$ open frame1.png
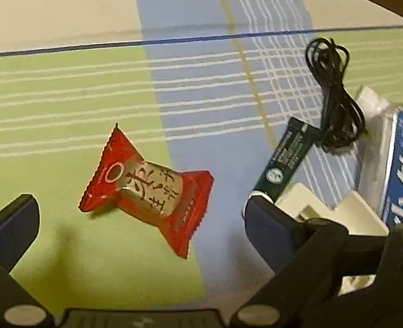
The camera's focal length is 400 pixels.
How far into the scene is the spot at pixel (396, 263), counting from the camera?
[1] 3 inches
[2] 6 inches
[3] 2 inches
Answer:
[1] 3 inches
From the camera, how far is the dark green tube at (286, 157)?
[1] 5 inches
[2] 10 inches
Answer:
[2] 10 inches
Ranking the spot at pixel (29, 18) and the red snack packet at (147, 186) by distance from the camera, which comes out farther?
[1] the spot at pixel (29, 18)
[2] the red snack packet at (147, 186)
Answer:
[1] the spot at pixel (29, 18)
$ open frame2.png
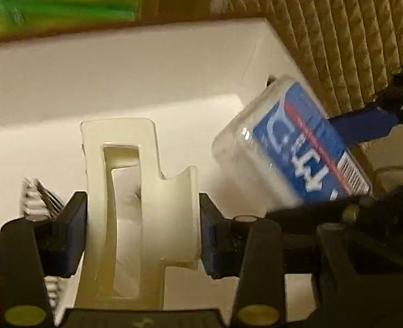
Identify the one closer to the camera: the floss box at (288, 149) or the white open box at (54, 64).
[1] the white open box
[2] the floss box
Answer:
[2] the floss box
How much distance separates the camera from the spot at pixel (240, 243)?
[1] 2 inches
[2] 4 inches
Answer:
[2] 4 inches
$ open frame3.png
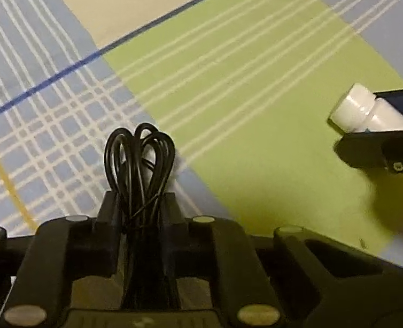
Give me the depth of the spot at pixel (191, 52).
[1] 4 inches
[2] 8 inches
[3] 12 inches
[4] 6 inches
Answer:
[2] 8 inches
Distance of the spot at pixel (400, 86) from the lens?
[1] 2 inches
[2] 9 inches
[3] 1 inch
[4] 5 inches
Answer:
[2] 9 inches
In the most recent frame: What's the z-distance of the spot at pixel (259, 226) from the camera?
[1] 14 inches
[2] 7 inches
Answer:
[2] 7 inches
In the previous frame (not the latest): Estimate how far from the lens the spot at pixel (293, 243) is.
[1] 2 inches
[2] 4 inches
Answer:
[2] 4 inches
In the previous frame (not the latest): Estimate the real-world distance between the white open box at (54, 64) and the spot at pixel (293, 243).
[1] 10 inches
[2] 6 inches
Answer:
[1] 10 inches
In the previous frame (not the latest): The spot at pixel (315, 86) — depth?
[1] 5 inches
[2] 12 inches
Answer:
[2] 12 inches
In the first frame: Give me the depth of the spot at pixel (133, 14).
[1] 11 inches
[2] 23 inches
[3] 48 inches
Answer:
[1] 11 inches
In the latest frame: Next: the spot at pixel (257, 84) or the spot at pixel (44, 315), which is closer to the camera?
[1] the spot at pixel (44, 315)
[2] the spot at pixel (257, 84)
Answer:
[1] the spot at pixel (44, 315)
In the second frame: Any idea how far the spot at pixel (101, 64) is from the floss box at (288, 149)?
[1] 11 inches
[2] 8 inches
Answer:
[2] 8 inches
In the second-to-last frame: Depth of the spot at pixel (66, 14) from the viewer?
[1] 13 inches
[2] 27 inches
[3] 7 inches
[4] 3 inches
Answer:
[1] 13 inches
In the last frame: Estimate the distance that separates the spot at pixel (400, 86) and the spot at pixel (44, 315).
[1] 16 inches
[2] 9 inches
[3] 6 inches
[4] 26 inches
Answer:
[2] 9 inches
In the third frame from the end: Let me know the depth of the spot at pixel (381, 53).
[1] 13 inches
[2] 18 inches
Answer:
[1] 13 inches
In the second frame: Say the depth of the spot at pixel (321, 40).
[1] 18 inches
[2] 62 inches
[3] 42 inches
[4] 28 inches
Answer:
[4] 28 inches
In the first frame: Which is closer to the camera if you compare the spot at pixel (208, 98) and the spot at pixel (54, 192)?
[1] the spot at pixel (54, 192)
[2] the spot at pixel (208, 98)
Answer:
[1] the spot at pixel (54, 192)
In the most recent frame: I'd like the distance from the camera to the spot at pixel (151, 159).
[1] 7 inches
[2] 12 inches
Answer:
[1] 7 inches
